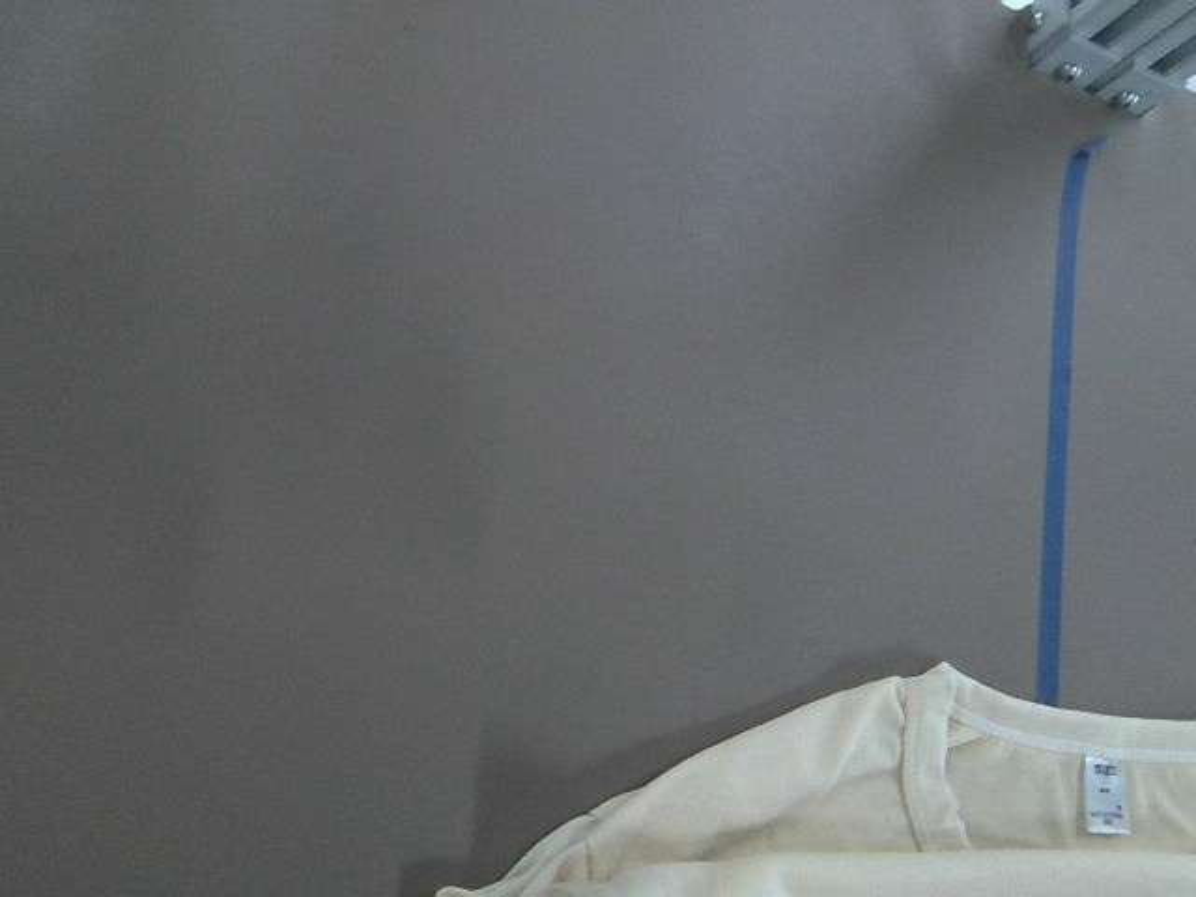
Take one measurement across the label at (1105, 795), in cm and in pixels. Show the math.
Real size ≈ 2.6 cm
Edge pixels: (1104, 758), (1108, 835)
Size in the image = sqrt((1108 - 1104)^2 + (835 - 758)^2) = 77 px
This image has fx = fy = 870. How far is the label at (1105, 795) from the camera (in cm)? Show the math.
Depth = focal length * real size / size in the image = 870 * 2.6 / 77 = 29.4 cm
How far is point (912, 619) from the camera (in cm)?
30.5
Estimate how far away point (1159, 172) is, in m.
0.40
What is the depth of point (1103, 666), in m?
0.32
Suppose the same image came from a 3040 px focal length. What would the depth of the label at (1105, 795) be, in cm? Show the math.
Depth = focal length * real size / size in the image = 3040 * 2.6 / 77 = 102.6 cm
